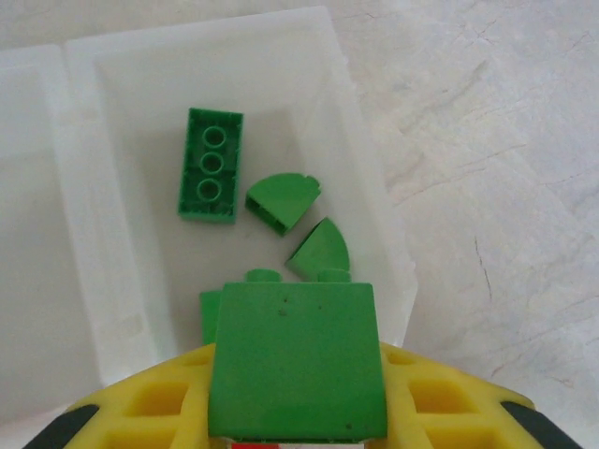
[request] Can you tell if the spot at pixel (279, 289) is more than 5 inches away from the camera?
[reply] no
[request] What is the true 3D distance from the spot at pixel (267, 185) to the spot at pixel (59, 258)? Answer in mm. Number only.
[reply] 128
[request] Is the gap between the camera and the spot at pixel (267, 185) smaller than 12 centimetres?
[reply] no
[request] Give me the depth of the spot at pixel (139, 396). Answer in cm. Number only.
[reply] 6.5
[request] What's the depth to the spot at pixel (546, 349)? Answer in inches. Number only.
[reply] 9.6
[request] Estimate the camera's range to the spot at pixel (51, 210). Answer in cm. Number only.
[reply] 21.4
